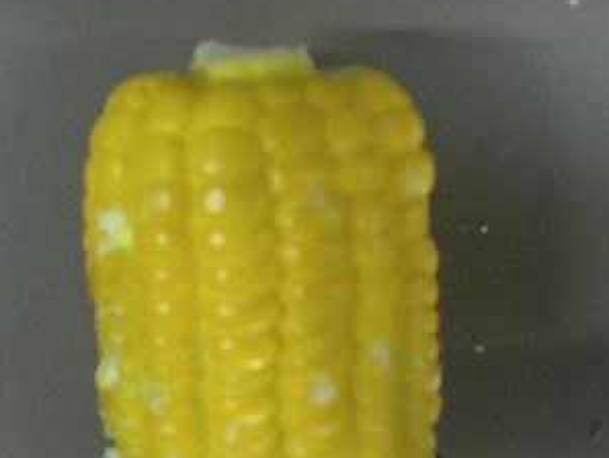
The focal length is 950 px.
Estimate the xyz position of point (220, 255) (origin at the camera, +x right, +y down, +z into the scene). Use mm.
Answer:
(-10, 3, 112)

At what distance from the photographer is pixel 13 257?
162 mm

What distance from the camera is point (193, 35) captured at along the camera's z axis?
15.5cm

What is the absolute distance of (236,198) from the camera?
0.363 feet

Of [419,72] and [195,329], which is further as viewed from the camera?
[419,72]

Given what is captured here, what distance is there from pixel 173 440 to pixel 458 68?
0.078m

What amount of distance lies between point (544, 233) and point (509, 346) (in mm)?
20

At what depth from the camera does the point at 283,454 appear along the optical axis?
0.390 feet

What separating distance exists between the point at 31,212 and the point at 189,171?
0.193 feet

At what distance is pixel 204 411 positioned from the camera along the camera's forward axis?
118 mm

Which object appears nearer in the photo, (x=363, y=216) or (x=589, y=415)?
(x=363, y=216)

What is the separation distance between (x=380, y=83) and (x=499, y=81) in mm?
42

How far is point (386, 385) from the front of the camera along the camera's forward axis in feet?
0.396

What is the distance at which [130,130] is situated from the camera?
0.376 feet

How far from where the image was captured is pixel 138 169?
113mm

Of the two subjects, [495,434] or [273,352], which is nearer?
[273,352]

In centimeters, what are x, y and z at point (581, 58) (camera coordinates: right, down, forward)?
(4.5, -2.8, 15.9)

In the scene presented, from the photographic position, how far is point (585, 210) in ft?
0.538

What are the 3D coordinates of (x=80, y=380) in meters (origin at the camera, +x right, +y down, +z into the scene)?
(-0.039, 0.027, 0.167)

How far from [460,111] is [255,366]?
0.066 m
